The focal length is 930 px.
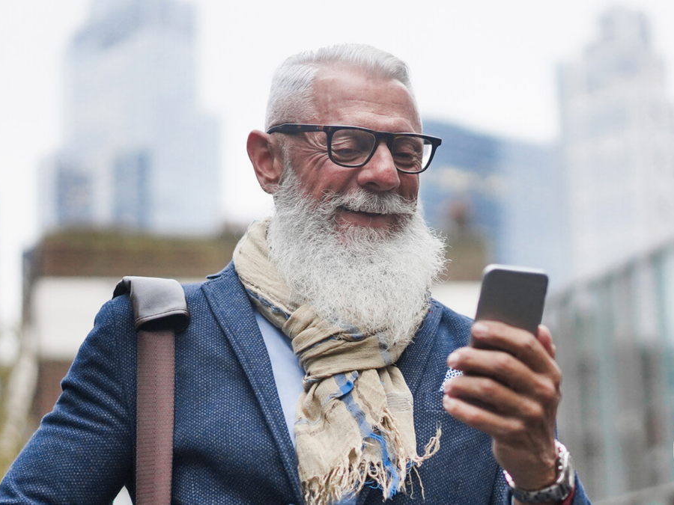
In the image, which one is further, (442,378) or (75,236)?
(75,236)

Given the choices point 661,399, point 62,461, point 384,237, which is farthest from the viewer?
point 661,399

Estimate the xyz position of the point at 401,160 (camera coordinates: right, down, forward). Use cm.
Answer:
(16, -22, 225)

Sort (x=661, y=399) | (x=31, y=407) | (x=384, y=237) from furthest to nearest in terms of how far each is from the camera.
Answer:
(x=31, y=407) > (x=661, y=399) > (x=384, y=237)

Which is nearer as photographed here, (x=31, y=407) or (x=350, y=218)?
(x=350, y=218)

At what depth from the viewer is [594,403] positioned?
15.4m

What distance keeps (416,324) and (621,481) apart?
12696mm

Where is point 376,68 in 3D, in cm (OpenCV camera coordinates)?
(10, -46, 232)

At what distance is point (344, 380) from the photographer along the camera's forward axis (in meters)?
2.07

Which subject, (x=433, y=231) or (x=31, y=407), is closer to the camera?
(x=433, y=231)

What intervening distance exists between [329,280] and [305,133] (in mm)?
374

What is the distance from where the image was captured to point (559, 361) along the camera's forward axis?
682 inches

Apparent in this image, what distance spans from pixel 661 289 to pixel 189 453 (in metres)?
11.8

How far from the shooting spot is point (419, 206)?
7.89 ft

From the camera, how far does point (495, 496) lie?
6.90 feet

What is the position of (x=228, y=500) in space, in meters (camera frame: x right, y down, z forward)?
(-0.23, 0.52, 1.96)

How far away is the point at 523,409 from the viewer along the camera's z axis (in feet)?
5.33

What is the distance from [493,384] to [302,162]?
957mm

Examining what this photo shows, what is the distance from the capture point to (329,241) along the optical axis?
7.68ft

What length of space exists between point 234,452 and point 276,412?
0.41 ft

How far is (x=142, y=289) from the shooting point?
210 centimetres

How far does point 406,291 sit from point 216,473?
666 mm

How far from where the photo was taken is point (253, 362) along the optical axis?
6.85ft
